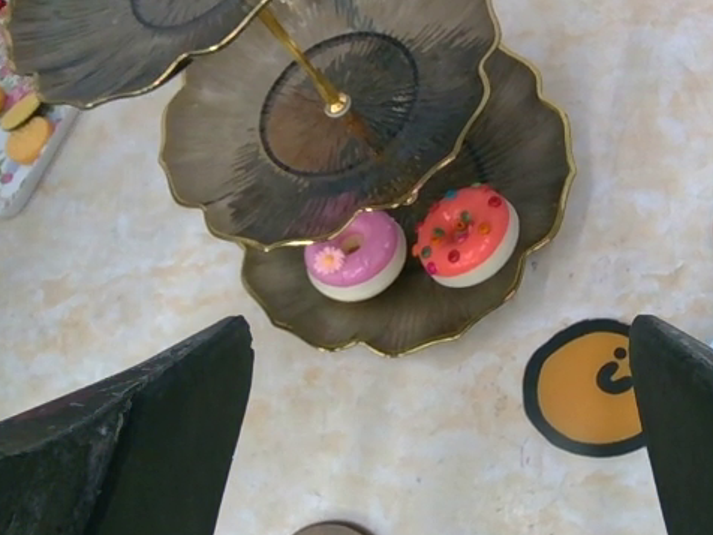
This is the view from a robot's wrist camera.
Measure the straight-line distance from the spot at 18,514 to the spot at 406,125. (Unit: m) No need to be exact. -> 0.30 metres.
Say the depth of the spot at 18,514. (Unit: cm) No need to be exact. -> 7 centimetres.
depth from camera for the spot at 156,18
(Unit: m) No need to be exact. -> 0.28 metres.
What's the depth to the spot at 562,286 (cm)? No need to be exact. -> 41 centimetres.
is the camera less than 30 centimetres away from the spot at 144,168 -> No.
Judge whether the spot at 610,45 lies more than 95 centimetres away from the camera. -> No.
